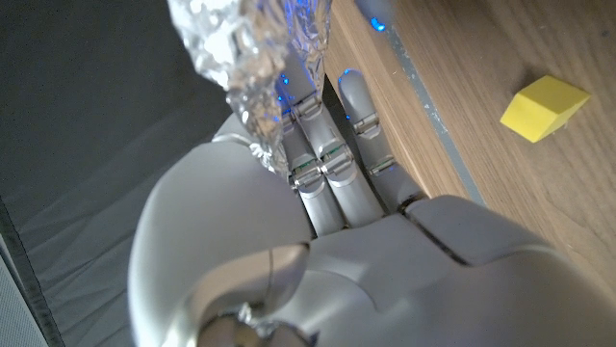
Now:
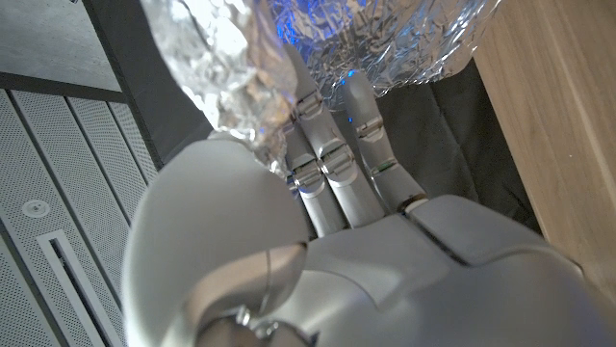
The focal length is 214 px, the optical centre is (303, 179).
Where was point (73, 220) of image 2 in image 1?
out of view
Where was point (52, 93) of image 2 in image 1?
out of view
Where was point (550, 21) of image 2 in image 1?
[380, 98]
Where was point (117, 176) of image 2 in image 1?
out of view
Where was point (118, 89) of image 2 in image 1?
out of view
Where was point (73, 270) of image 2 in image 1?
out of view
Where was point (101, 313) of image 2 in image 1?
out of view
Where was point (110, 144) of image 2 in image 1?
out of view
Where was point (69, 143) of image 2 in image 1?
out of view
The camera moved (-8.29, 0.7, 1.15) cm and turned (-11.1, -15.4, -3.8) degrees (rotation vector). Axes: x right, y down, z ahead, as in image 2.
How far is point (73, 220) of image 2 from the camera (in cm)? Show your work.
Match in image 1: out of view, so can't triangulate
Depth by eye ≈ 91.6 cm
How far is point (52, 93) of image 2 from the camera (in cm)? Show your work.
Match in image 1: out of view, so can't triangulate
Depth by eye ≈ 103.7 cm
